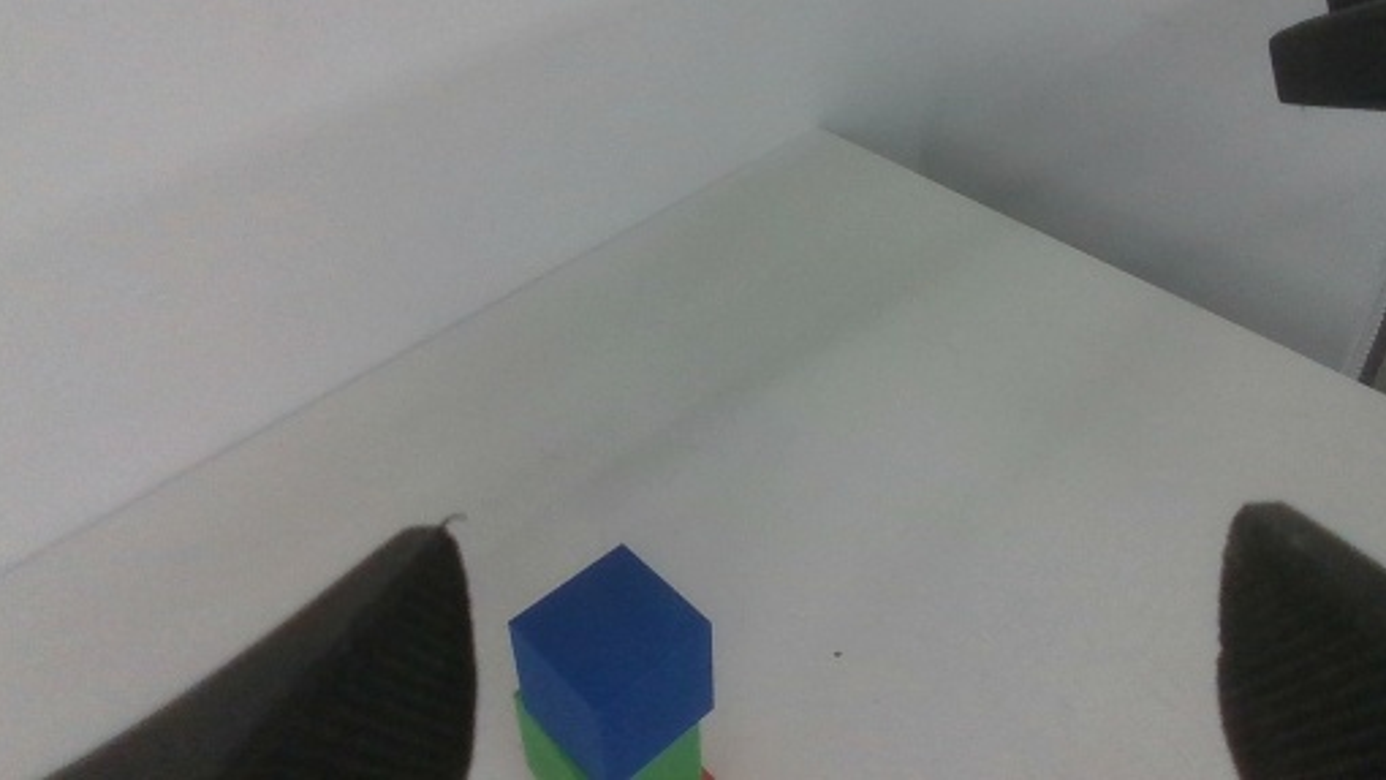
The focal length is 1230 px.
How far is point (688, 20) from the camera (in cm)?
81.5
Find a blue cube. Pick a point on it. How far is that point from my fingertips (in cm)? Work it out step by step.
Where the fingertips would meet: pixel (856, 592), depth ≈ 11.9 cm
Blue cube: pixel (615, 650), depth ≈ 42.1 cm
Ahead = object depth − fingertip depth = 42.1 − 11.9 = 30.2 cm
Right of the fingertips ≈ -7.3 cm
Down from the fingertips ≈ 9.3 cm
Distance = √(ahead² + right² + down²) = √(30.2² + (-7.3)² + 9.3²) = 32.4 cm
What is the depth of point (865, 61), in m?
0.99
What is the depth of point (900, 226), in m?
0.86
